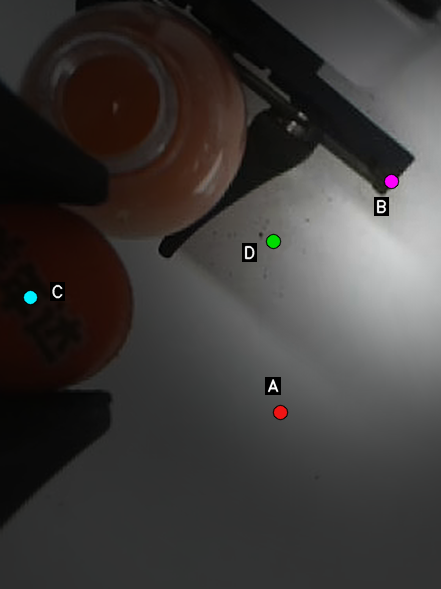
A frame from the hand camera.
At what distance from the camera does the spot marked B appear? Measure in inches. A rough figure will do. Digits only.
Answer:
11
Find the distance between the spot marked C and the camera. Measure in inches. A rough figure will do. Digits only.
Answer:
4
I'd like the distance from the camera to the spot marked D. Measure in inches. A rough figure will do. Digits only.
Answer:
15
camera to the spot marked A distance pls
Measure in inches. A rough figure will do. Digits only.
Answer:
16
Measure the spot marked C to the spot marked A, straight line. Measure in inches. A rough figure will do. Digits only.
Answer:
12
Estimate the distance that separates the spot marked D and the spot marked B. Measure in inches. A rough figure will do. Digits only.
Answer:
4
